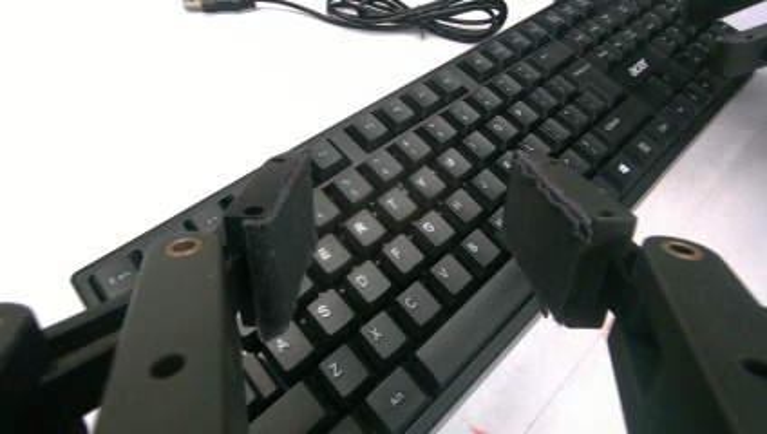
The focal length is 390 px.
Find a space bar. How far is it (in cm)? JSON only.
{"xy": [469, 330], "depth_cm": 15.3}
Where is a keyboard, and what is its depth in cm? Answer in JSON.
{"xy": [587, 87], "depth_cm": 23.5}
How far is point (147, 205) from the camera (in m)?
0.181
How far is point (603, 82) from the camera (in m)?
0.235
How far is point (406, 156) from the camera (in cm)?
18.8
